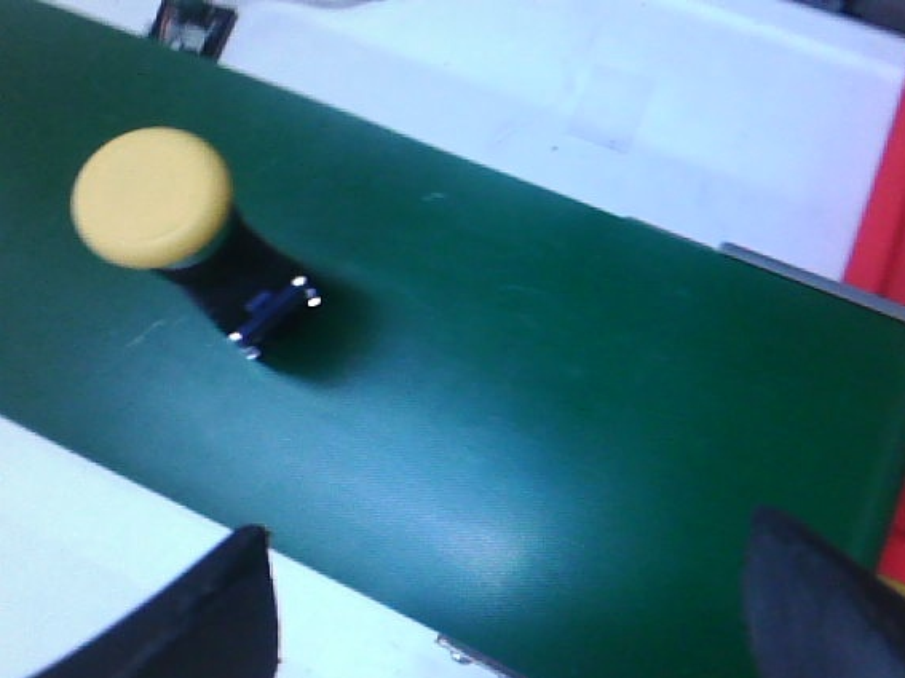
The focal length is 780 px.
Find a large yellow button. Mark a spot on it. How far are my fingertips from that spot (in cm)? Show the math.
Where the fingertips would meet: at (522, 580), depth ~ 11.7 cm
Large yellow button: at (150, 198), depth ~ 15.9 cm
Forward = object depth - fingertip depth = 15.9 - 11.7 = 4.2 cm
Right of the fingertips ~ -7.3 cm
Down from the fingertips ~ -6.5 cm
Distance = sqrt(forward**2 + right**2 + down**2) = sqrt(4.2**2 + (-7.3)**2 + (-6.5)**2) = 10.6 cm
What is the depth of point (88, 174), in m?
0.161
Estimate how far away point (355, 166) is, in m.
0.276
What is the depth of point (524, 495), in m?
0.243
